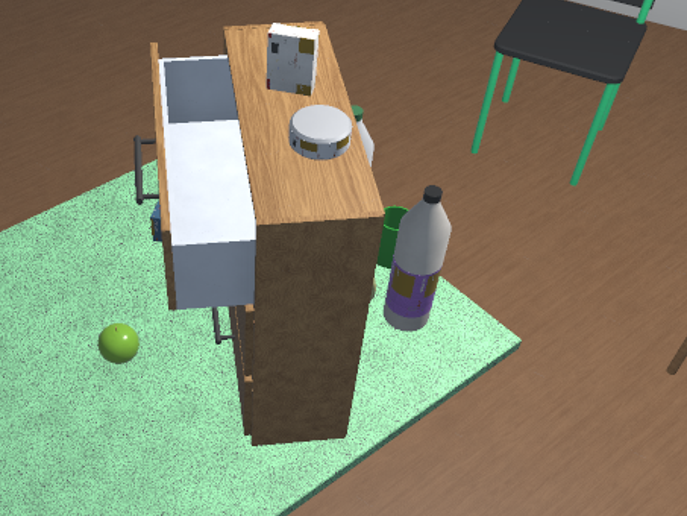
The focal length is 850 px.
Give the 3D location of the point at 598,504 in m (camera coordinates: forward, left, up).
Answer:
(2.331, -0.674, -0.658)

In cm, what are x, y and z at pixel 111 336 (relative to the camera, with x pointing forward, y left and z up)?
(147.8, 41.2, -13.8)

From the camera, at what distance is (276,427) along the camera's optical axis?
1.397 m

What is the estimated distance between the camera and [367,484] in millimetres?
2297

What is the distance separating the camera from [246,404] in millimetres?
1361

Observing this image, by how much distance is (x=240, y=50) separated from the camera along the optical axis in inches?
52.79

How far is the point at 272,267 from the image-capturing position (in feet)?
3.691

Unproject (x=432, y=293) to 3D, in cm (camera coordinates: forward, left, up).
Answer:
(159.0, -16.2, -6.6)

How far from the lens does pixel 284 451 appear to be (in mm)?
1425

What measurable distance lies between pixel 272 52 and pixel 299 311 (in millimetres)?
371

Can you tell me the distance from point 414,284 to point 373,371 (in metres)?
0.174

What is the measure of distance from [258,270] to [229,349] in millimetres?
479

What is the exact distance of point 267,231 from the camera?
1.077 m

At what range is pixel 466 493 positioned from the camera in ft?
7.580

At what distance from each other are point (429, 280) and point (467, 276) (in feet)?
4.487

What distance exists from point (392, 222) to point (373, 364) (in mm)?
326

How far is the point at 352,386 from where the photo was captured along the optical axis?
135.0 centimetres
